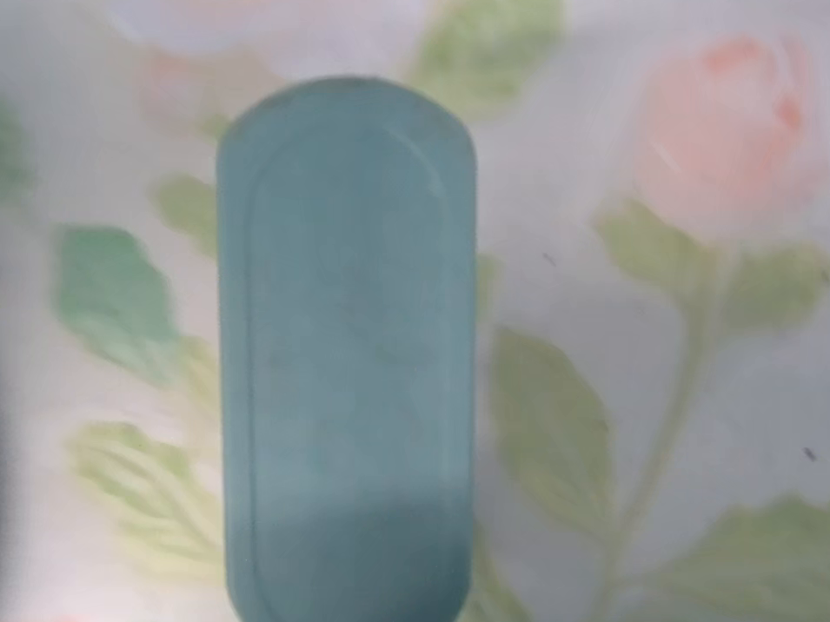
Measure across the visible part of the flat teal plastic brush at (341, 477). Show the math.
Physical span ≈ 3.2 cm
Opposite edges: (224, 477), (472, 477)
Span in the image = 472 - 224 = 248 px
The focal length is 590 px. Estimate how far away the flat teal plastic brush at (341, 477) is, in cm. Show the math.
Distance = focal length * physical span / span in the image = 590 * 3.2 / 248 = 7.6 cm
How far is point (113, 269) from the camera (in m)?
0.177
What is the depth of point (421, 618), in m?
0.075
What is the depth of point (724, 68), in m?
0.151
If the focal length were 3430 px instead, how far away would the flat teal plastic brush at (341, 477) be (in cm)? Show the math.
Distance = focal length * physical span / span in the image = 3430 * 3.2 / 248 = 44.3 cm
